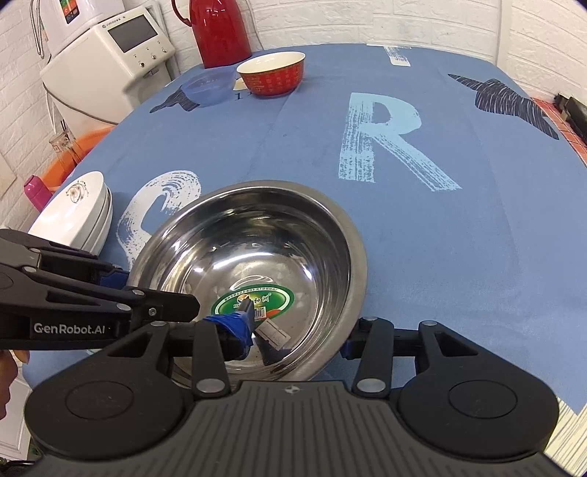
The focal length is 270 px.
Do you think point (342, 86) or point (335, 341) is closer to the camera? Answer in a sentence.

Point (335, 341) is in front.

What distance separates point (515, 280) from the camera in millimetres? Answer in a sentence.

It's roughly 153 mm from the lens.

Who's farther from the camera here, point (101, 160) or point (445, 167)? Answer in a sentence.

Point (101, 160) is the farther one.

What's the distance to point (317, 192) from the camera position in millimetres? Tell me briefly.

152 mm.

